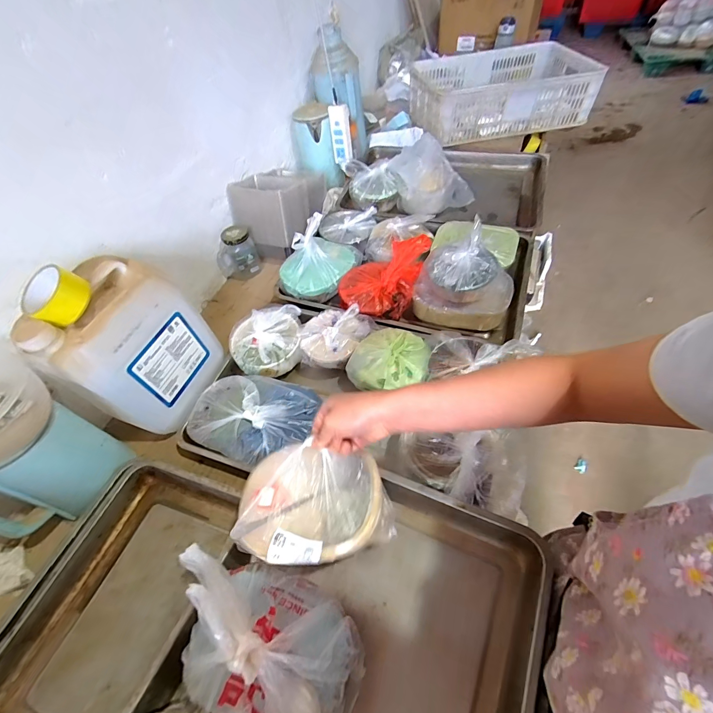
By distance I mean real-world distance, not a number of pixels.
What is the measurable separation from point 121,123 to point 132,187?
0.109 meters

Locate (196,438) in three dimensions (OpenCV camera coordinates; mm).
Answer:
(-302, 156, 665)

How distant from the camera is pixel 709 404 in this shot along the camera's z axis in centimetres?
22.9

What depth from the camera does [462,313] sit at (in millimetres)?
762

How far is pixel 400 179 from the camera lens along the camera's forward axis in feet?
3.402

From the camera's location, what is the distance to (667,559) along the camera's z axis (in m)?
0.188

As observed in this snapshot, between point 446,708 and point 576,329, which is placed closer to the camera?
point 446,708

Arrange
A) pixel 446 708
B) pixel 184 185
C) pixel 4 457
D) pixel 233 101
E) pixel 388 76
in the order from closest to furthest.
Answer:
pixel 446 708
pixel 4 457
pixel 184 185
pixel 233 101
pixel 388 76

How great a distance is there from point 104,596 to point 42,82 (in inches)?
31.76

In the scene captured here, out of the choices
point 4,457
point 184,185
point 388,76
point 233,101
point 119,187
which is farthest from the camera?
point 388,76

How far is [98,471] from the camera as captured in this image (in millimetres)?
622

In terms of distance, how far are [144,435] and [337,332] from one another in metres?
0.457

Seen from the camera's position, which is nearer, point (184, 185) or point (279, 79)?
point (184, 185)

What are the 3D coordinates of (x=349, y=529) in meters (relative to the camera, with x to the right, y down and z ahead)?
(-0.007, 0.197, 0.392)

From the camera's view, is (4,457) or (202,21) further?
(202,21)

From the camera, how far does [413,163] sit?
988mm

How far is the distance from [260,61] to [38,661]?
133.2cm

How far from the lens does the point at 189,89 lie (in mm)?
811

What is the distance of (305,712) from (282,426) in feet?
1.246

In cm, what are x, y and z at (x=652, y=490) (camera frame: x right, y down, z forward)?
(103.5, 47.2, 120.5)

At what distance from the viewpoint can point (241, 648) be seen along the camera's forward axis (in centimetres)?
32.7

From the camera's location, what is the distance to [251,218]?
3.203ft

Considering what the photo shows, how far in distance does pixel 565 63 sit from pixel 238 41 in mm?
1268
